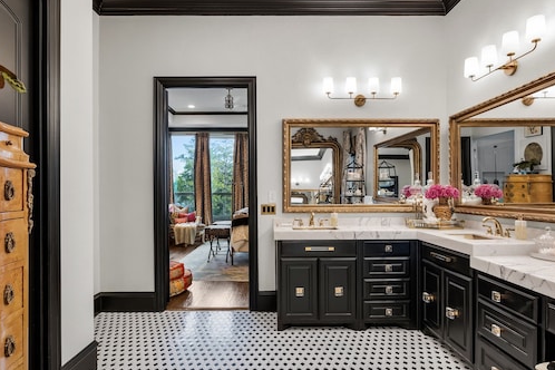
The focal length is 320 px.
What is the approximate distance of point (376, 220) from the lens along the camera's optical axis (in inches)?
134

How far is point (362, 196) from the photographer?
3460mm

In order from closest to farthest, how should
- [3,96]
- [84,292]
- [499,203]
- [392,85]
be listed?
[3,96]
[84,292]
[499,203]
[392,85]

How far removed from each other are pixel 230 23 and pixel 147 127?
1.37 m

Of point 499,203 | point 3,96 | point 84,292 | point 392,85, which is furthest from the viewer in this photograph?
point 392,85

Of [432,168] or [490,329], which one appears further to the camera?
[432,168]

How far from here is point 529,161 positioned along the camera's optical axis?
2.38 m

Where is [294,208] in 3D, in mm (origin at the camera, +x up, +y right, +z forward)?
(-249, 179, 3357)

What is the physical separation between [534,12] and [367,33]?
1.42 metres

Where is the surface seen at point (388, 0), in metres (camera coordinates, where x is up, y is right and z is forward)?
(1.87, 1.13, 3.34)

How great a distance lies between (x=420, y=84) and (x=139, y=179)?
3081 millimetres

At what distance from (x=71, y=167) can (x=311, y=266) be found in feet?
6.52

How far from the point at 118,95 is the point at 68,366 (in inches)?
97.7

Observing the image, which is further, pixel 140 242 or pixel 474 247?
pixel 140 242

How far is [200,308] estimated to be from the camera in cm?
341

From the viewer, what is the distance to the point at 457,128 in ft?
10.6

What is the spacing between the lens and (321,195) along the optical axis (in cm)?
342

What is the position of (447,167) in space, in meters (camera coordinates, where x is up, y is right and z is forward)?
(0.18, 1.75, 3.36)

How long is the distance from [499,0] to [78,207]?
3564 millimetres

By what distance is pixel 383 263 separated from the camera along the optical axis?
2.88 m

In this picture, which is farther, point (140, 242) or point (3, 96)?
point (140, 242)

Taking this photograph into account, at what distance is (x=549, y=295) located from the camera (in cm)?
157

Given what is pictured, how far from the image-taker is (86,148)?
2.19 meters
